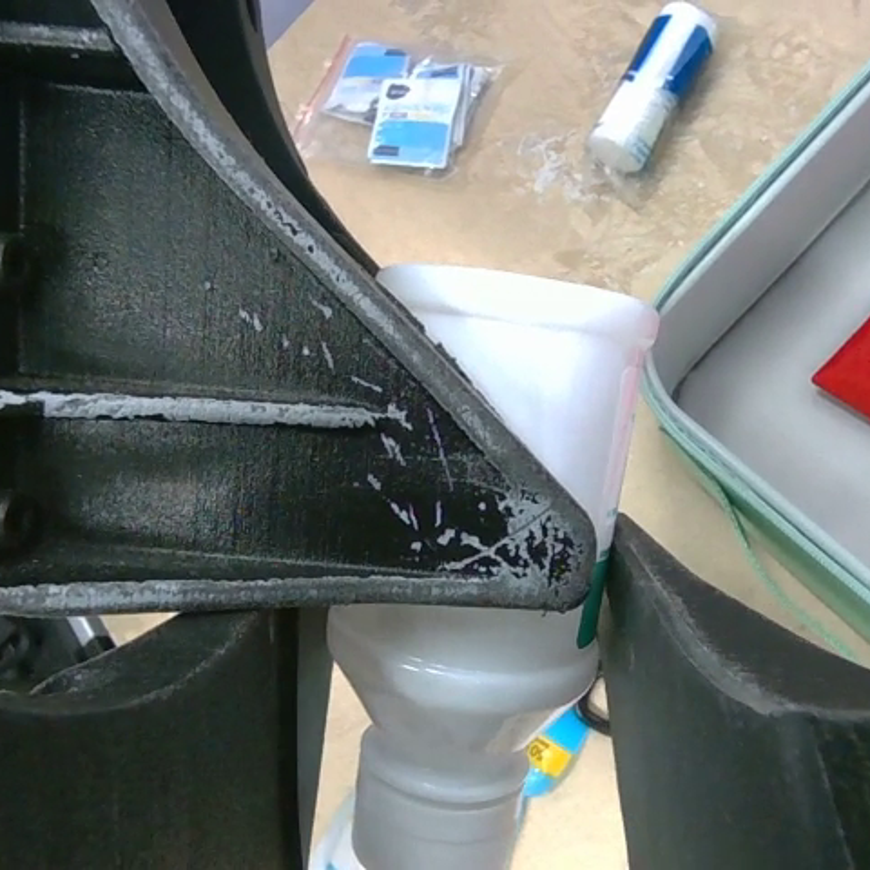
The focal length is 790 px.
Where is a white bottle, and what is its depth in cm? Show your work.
Position in the image: (678, 44)
Edges: (626, 71), (676, 101)
Size in the image = √((676 - 626)² + (101 - 71)²) = 58 px
True size ≈ 2.8 cm
Depth = focal length × true size / size in the image = 790 × 2.8 / 58 = 38.1 cm
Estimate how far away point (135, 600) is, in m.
0.090
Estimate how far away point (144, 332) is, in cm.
9.3
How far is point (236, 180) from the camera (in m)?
0.083
